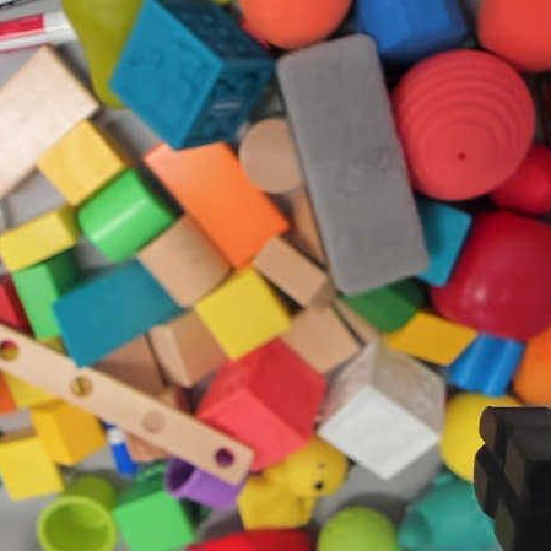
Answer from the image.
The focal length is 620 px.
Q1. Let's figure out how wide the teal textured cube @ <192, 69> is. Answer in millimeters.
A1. 78

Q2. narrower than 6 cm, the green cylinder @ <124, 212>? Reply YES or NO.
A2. YES

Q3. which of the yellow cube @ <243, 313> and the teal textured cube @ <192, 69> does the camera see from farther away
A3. yellow cube

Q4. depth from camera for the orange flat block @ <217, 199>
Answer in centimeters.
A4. 38.5

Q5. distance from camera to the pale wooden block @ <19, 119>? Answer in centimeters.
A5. 37.1

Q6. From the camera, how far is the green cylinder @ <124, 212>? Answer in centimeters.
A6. 37.1

